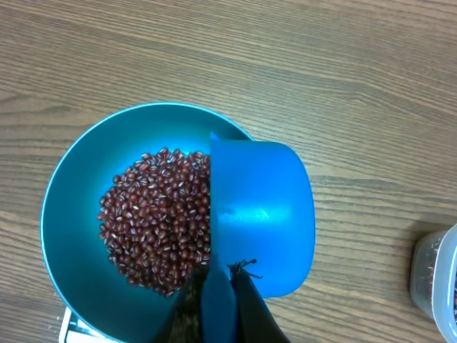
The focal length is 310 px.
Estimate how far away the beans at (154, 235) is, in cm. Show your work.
True size ≈ 11.5 cm
Edges: (154, 153), (154, 290)
Size in pixels = 290 − 153 = 137 px
Distance = focal length × true size ÷ size in pixels = 310 × 11.5 ÷ 137 = 26.0 cm
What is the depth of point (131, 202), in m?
0.258
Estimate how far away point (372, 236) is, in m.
0.320
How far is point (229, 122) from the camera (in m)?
0.217
